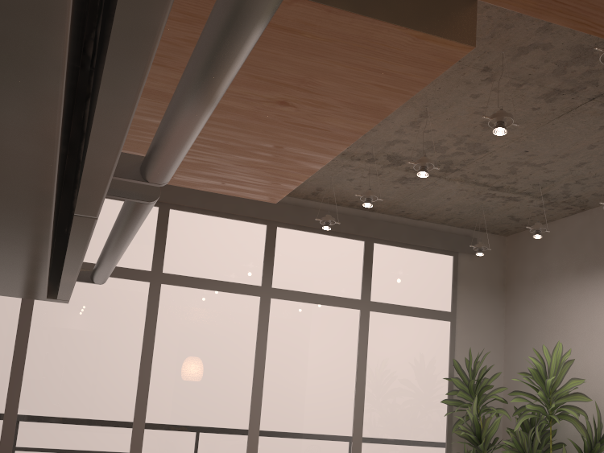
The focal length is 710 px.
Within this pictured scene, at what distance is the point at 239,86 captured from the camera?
2832mm

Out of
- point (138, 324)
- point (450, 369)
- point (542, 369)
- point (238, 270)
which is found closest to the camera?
point (542, 369)

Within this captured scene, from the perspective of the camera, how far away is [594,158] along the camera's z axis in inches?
210

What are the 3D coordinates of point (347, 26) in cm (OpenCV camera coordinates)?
(15, -64, 234)

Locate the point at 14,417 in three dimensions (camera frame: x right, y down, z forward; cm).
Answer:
(-232, 154, 564)

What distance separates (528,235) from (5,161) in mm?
7333

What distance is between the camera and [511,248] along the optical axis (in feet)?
24.8

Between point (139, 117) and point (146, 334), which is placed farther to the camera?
point (146, 334)

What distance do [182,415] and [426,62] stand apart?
4.45 metres

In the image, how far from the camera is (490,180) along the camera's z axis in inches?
236

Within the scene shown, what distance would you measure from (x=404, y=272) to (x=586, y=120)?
283 centimetres

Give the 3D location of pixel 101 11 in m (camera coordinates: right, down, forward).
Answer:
(-0.27, -0.29, 0.98)

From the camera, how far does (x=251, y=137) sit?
3.35 metres

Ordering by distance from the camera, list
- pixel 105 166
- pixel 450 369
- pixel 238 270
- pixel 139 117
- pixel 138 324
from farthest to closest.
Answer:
1. pixel 450 369
2. pixel 238 270
3. pixel 138 324
4. pixel 139 117
5. pixel 105 166

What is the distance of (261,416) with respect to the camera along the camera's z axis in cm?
633

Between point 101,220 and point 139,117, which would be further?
point 101,220

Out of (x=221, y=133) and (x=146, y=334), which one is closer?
(x=221, y=133)

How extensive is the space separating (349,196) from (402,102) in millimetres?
3890

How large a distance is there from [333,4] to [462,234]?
553 centimetres

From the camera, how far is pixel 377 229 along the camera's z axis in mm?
7093

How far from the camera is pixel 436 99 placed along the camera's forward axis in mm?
4585

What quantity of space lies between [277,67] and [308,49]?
0.19 m

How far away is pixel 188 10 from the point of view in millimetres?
2329
